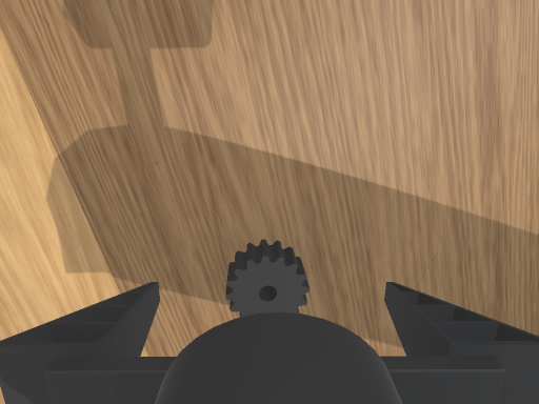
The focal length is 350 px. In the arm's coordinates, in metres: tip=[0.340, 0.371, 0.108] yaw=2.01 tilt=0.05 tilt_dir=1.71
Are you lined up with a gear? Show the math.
Gear: at (266, 274)
Where the gripper would land: (270, 275)
Offset right in the picture ≈ -0.001 m
Offset up in the picture ≈ 0.002 m
Picture right, in the arm's axes = (cos(yaw), sin(yaw)) = (cos(2.01), sin(2.01)) = (-0.425, 0.905)
Picture up, in the arm's axes = (-sin(yaw), cos(yaw)) = (-0.905, -0.425)
Move = offset right × picture right + offset up × picture up = -0.001 × (-0.425, 0.905) + 0.002 × (-0.905, -0.425) = (-0.001, -0.002) m
Goal = tip + move = (0.340, 0.371) + (-0.001, -0.002) = (0.339, 0.369) m
Length of the move = √((-0.001)² + (-0.002)²) = 0.002 m
Lined up (within 0.02 m)? 0.002 < 0.02, so yes
